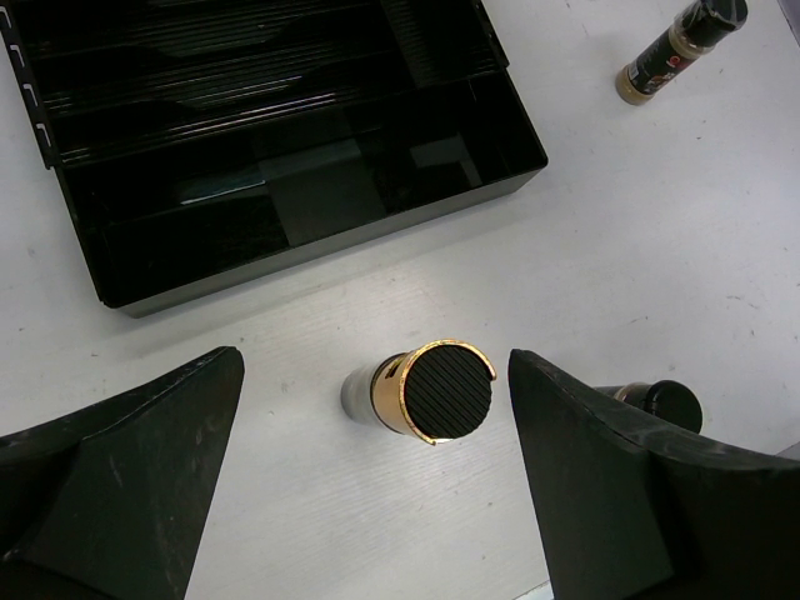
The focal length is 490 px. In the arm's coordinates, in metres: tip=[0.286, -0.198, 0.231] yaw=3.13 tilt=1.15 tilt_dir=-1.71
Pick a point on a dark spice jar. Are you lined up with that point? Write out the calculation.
Dark spice jar: at (706, 21)
Going straight down, the gripper lands at: (306, 398)
Gap right in the picture ~ 0.283 m
Gap up in the picture ~ 0.284 m
Picture right, in the arm's axes = (cos(yaw), sin(yaw)) = (cos(3.13), sin(3.13)) = (-1.000, 0.012)
Picture up, in the arm's axes = (-sin(yaw), cos(yaw)) = (-0.012, -1.000)
Move = gap right * picture right + gap up * picture up = 0.283 * (-1.000, 0.012) + 0.284 * (-0.012, -1.000) = (-0.286, -0.281) m
Goal = tip + move = (0.286, -0.198) + (-0.286, -0.281) = (0.000, -0.479) m
Length of the move = sqrt((-0.286)**2 + (-0.281)**2) = 0.401 m
Lined up (within 0.02 m)? 0.401 >= 0.02, so no
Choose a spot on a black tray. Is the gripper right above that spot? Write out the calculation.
Black tray: at (229, 143)
Going straight down, the gripper lands at: (306, 398)
Gap right in the picture ~ -0.063 m
Gap up in the picture ~ 0.166 m
Picture right, in the arm's axes = (cos(yaw), sin(yaw)) = (cos(3.13), sin(3.13)) = (-1.000, 0.012)
Picture up, in the arm's axes = (-sin(yaw), cos(yaw)) = (-0.012, -1.000)
Move = gap right * picture right + gap up * picture up = -0.063 * (-1.000, 0.012) + 0.166 * (-0.012, -1.000) = (0.061, -0.167) m
Goal = tip + move = (0.286, -0.198) + (0.061, -0.167) = (0.347, -0.365) m
Length of the move = sqrt(0.061**2 + (-0.167)**2) = 0.178 m
Lined up (within 0.02 m)? 0.178 >= 0.02, so no
